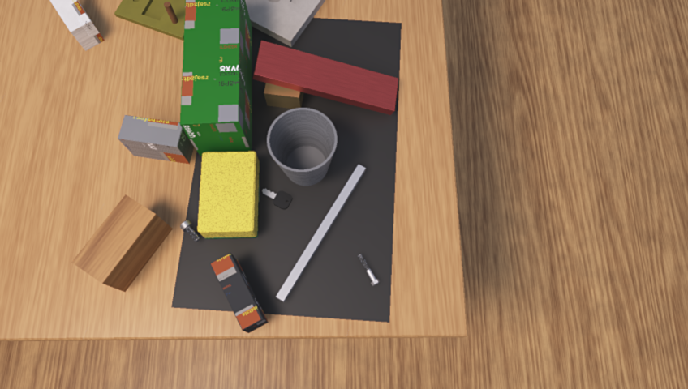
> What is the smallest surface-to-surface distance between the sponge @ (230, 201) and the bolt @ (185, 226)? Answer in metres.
0.005 m
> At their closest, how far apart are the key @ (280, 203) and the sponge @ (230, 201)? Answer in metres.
0.004 m
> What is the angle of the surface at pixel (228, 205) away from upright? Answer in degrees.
90°
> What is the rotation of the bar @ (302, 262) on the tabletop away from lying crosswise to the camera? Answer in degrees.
60°
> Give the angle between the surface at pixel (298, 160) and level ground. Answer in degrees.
0°
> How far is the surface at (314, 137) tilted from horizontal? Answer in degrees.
81°
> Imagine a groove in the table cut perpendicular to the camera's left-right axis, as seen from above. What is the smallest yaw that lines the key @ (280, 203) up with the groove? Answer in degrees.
63°
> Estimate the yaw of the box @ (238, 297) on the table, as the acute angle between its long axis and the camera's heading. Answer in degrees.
30°
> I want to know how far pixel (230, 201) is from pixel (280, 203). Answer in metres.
0.069 m
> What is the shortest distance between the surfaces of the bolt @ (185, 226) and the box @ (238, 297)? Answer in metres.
0.047 m
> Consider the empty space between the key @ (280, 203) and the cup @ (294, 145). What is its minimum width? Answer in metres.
0.017 m
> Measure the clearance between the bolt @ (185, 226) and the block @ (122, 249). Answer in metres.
0.012 m
